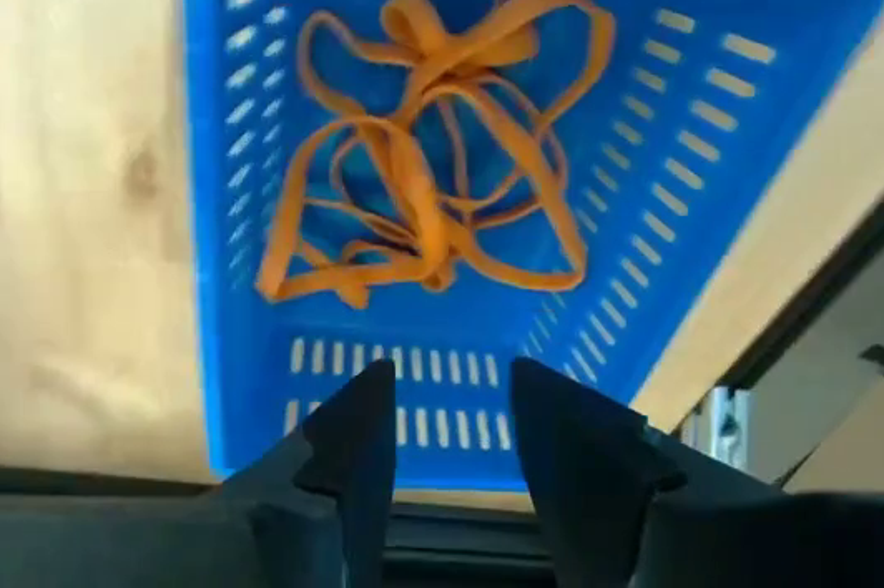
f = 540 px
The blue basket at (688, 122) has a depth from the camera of 124 millimeters.
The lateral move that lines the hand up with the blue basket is 57 millimeters right.
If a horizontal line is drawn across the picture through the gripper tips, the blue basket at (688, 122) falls above it.
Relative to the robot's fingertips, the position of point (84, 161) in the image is higher.
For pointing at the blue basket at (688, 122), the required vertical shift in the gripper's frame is up.
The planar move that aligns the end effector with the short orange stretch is 2 millimeters left and 19 millimeters up.
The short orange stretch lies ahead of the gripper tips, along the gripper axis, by 48 millimeters.
